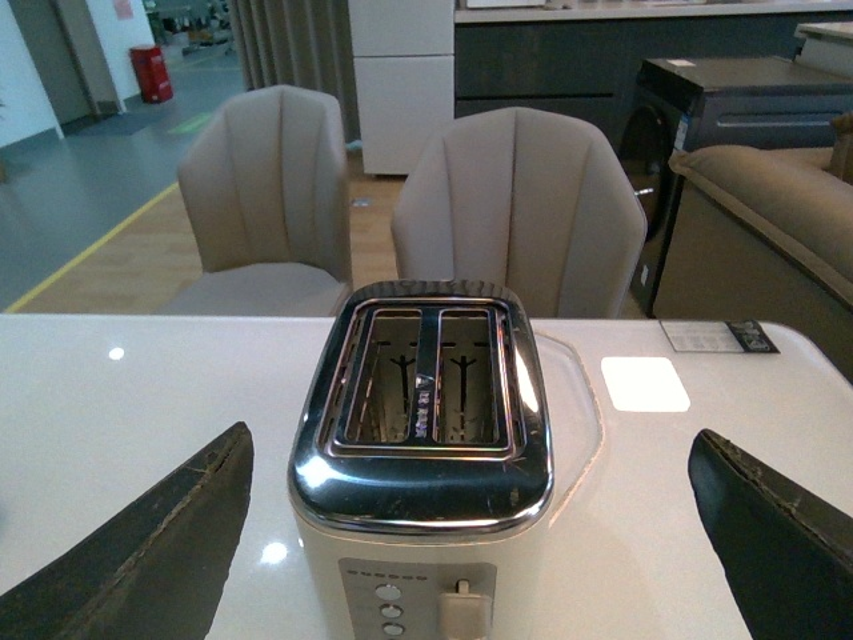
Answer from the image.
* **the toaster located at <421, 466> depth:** 11.4 inches
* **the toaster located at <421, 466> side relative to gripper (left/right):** left
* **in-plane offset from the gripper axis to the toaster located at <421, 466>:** 0.4 inches left / 5.6 inches down
